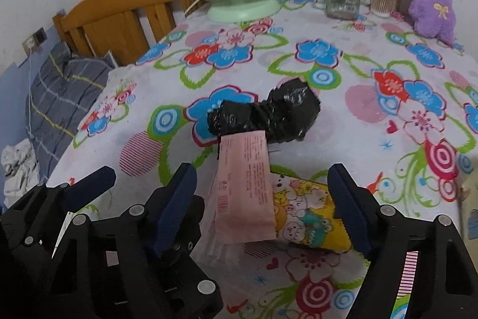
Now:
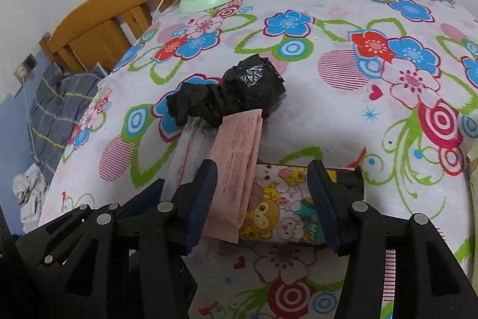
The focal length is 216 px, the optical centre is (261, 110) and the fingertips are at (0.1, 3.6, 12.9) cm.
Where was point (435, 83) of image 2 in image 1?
[440, 125]
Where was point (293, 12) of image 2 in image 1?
[323, 42]
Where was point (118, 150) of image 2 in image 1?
[143, 146]
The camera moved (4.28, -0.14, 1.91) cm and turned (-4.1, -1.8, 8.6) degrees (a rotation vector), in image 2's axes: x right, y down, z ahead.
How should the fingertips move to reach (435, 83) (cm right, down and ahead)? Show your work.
Match in image 1: (440, 125)
Lens distortion: too large to triangulate
Depth by eye ≈ 16.9 cm
Right of the camera ≈ 18.1 cm
Down from the camera ≈ -2.8 cm
From the fingertips = (right, down, depth) - fingertips = (18.1, -2.8, 16.9) - (0.1, 3.6, 12.9) = (18.0, -6.4, 4.0) cm
Would the fingertips close on that exact spot? no
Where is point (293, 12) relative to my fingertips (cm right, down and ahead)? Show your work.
Match in image 1: (323, 42)
Lens distortion: small
Without the rotation = (323, 42) rotated by (4.1, 1.8, -8.6) degrees = (320, 14)
Disparity in x = 320 - 293 = 27 px
Pixels from centre = 320 - 261 = 59 px
Depth = (focal length × move right - pixels from centre × move ahead) / disparity = (216 × 4.28 - 59 × 1.91) / 27 = (924.48 - 112.69) / 27 = 811.79 / 27 = 30.1 cm
Right of the camera ≈ 4.9 cm
Down from the camera ≈ -14.8 cm
From the fingertips = (right, down, depth) - fingertips = (4.9, -14.8, 30.1) - (0.1, 3.6, 12.9) = (4.8, -18.4, 17.2) cm
Would the fingertips close on that exact spot? no
